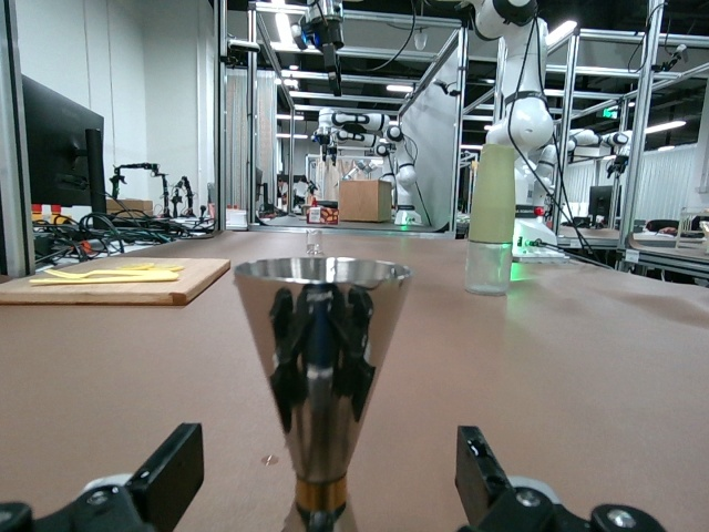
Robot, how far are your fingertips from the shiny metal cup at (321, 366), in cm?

around 4.7 cm

